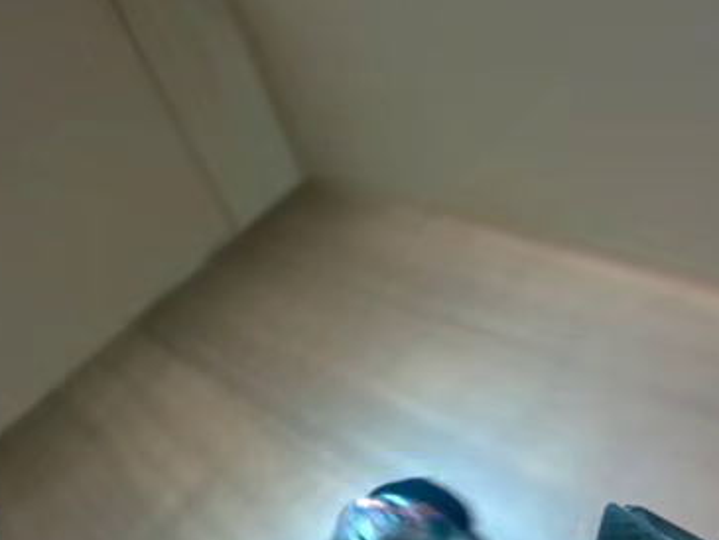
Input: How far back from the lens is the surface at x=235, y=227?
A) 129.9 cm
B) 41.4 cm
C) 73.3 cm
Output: C
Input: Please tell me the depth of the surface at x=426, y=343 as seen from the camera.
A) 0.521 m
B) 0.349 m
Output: A
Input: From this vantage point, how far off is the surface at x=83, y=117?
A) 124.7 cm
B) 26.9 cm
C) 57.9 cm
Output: C
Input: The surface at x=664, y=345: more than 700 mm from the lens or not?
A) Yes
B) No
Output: B
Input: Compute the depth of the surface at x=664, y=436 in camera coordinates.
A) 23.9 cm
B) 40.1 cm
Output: B
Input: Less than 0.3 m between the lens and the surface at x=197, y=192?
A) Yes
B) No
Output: B
